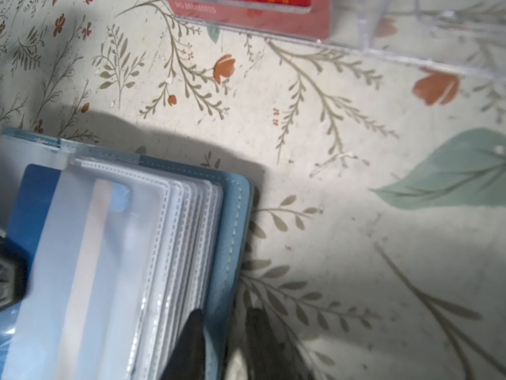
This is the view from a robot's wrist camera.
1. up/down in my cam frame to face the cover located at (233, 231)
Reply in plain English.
The gripper should go up.
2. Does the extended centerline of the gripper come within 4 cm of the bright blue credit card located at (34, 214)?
Nope.
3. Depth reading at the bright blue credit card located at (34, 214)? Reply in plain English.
Close to 11.8 cm.
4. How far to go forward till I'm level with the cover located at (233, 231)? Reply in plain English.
Approx. 1.5 cm.
